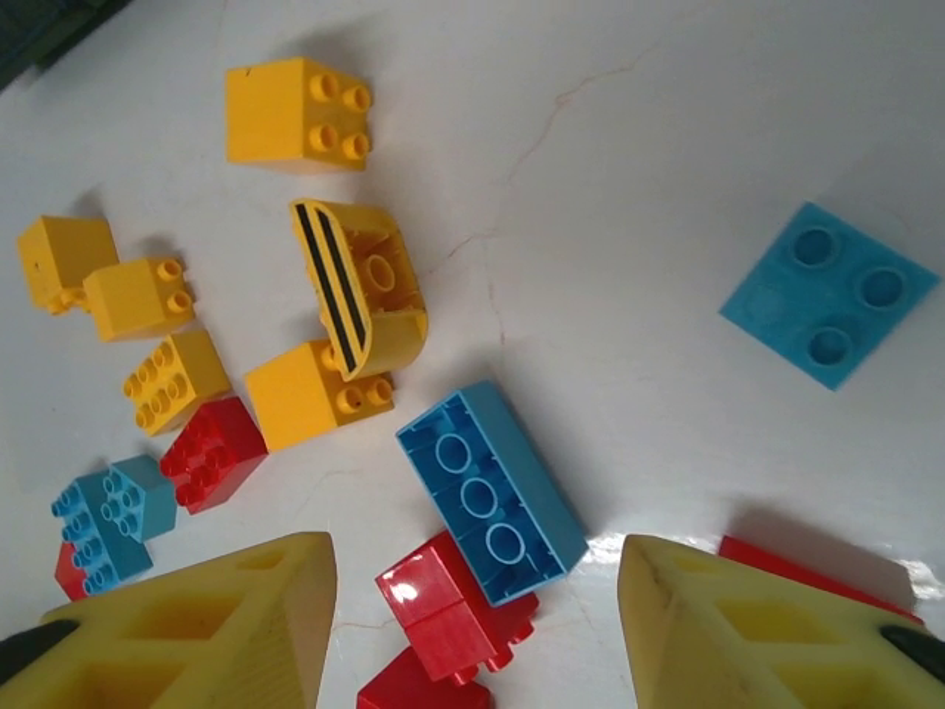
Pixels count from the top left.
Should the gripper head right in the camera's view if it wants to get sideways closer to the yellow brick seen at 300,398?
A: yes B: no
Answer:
B
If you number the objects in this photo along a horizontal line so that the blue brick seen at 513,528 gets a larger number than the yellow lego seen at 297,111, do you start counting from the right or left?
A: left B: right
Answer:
A
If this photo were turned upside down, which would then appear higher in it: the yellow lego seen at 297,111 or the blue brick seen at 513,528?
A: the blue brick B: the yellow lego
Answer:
A
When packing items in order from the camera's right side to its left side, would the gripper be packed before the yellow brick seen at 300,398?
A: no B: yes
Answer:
B
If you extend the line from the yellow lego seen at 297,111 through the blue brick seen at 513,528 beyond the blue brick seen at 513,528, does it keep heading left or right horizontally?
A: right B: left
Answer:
A
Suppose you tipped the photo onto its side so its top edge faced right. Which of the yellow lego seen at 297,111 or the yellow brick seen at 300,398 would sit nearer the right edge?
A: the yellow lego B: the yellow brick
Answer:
A
